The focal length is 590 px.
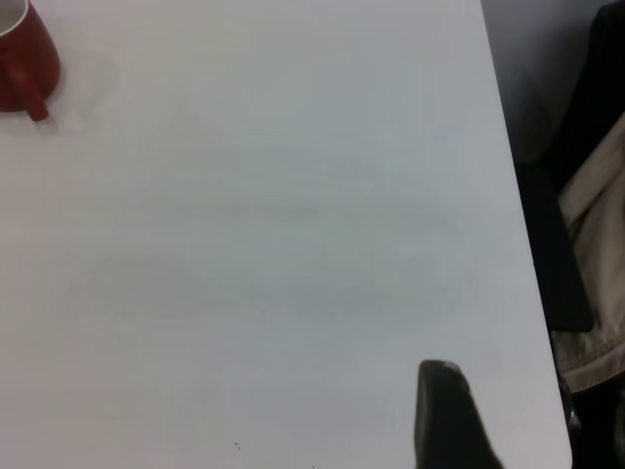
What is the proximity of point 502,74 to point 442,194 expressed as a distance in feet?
1.782

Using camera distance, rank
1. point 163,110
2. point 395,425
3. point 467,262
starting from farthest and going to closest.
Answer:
1. point 163,110
2. point 467,262
3. point 395,425

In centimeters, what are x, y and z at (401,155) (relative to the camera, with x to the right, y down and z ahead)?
(9.3, -8.2, 58.5)

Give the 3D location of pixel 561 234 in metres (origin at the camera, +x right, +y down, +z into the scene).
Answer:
(0.348, -0.006, 0.822)

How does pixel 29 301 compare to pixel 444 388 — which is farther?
pixel 29 301

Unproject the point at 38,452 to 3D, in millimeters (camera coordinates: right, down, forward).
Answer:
(-192, 153, 429)

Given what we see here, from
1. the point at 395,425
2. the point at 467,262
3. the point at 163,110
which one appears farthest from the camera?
the point at 163,110

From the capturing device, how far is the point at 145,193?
0.543 meters

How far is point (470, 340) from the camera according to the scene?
1.615ft

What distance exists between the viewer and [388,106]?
2.019ft

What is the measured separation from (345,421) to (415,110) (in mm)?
327

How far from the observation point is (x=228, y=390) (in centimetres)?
45.9

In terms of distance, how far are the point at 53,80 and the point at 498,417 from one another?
19.90 inches

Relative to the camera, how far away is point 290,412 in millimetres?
454

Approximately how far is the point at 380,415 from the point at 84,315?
0.248 m

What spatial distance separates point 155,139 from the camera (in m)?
0.575

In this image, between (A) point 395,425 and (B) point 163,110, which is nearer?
(A) point 395,425

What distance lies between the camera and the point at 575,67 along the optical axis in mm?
983

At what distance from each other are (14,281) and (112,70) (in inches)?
9.65

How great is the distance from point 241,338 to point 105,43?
363mm

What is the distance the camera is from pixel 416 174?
57.5cm

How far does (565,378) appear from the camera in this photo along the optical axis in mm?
803

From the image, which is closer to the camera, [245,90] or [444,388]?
[444,388]
